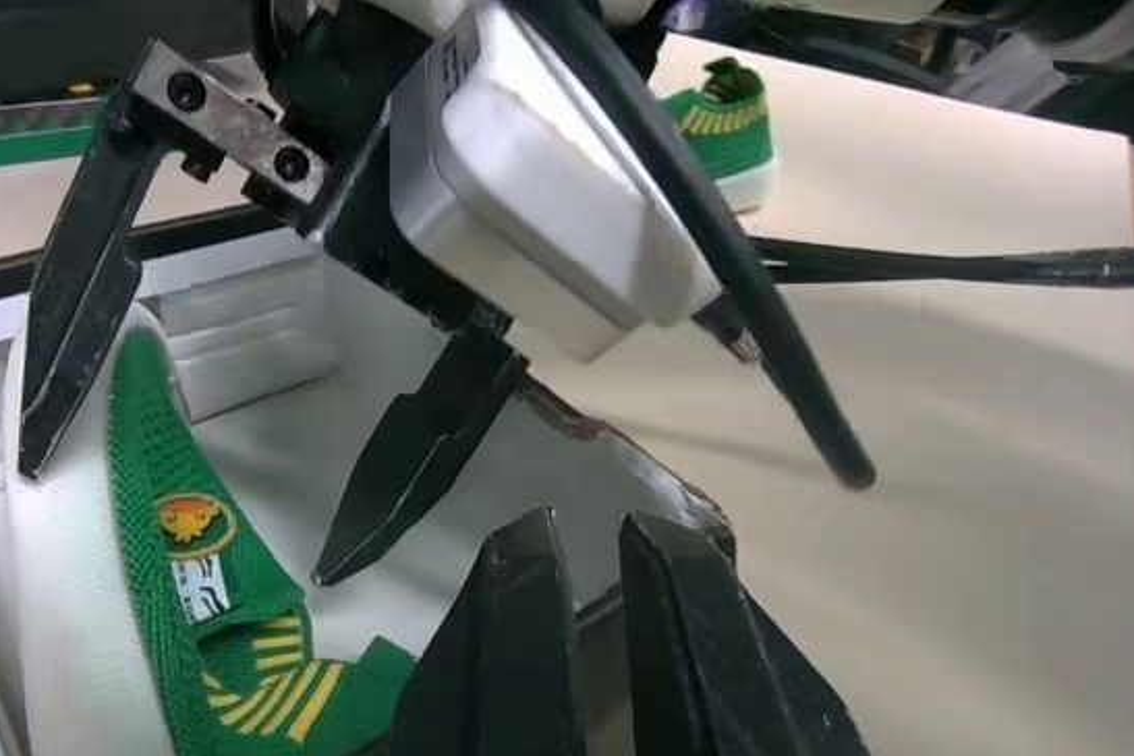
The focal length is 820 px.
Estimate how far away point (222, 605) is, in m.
0.19
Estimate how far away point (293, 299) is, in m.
0.25
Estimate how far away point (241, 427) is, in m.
0.26
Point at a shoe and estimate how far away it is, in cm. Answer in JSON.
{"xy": [722, 119], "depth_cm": 39.0}
